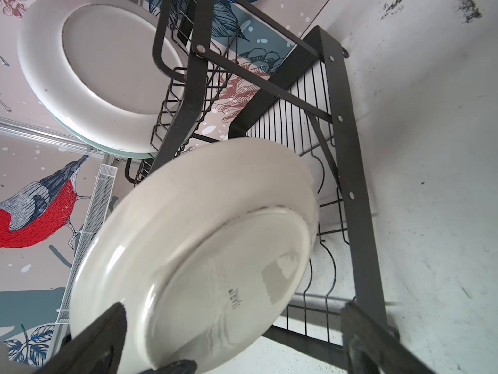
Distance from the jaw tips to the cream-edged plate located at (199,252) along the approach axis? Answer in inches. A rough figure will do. 1 in
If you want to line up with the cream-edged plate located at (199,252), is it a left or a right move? left
